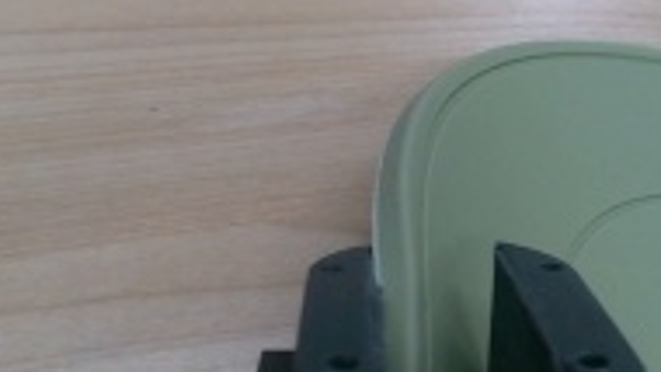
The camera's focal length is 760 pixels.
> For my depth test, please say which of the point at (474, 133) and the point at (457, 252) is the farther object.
point at (474, 133)
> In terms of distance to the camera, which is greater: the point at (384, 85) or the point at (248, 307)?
point at (384, 85)
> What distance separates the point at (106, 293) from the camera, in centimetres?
13
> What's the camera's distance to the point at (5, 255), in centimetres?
13
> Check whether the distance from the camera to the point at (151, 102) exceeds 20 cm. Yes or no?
No
